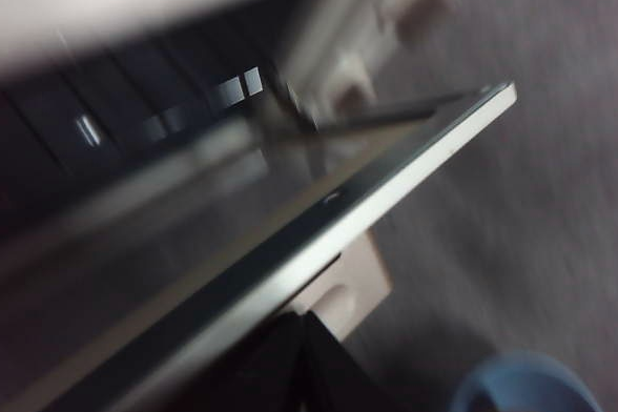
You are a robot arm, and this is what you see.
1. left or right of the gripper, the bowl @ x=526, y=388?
Right.
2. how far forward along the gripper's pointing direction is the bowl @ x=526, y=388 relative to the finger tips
0.132 m.
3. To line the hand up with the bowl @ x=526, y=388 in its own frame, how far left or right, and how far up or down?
0.136 m to the right / 0.135 m down.
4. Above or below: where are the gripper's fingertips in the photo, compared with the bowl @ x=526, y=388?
Above.
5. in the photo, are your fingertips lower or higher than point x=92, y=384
Higher.
